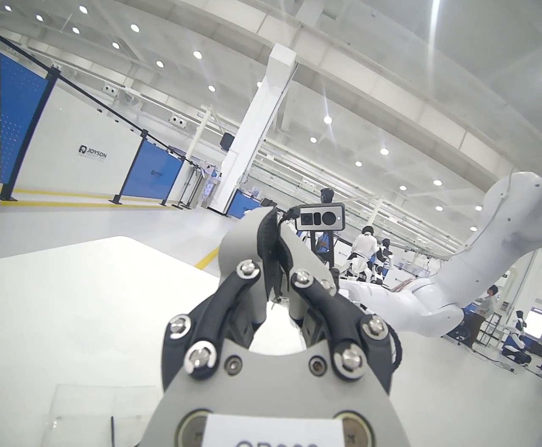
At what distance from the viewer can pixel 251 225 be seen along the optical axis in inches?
4.28

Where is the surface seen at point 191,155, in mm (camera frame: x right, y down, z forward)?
(-2270, -1856, 5404)

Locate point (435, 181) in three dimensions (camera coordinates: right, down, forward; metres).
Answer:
(3.923, -1.045, 4.858)

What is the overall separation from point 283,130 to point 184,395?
616.1cm

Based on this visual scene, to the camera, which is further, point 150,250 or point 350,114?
point 350,114

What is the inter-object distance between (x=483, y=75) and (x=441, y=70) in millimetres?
584

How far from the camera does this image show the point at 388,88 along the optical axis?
3.44 m

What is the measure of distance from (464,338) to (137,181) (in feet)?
21.39

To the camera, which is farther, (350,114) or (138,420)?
(350,114)

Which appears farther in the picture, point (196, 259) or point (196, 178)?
point (196, 178)

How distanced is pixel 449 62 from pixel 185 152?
5.55 metres

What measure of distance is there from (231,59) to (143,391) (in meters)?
5.50

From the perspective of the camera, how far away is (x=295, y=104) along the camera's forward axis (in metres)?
4.81

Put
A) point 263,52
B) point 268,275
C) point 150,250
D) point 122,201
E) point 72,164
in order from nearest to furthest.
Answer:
1. point 268,275
2. point 150,250
3. point 72,164
4. point 122,201
5. point 263,52

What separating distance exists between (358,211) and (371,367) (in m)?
6.21

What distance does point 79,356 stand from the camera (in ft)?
0.77

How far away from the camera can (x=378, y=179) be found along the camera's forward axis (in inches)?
220.08

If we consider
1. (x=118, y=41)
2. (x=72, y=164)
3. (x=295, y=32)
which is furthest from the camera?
(x=118, y=41)

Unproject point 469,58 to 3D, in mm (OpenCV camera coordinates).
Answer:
(2668, -2284, 2438)

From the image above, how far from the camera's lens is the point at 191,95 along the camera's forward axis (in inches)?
200.20

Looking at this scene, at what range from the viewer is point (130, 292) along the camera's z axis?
1.296ft

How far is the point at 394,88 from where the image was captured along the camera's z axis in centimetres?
343.9

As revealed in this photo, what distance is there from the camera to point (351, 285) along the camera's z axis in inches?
13.88
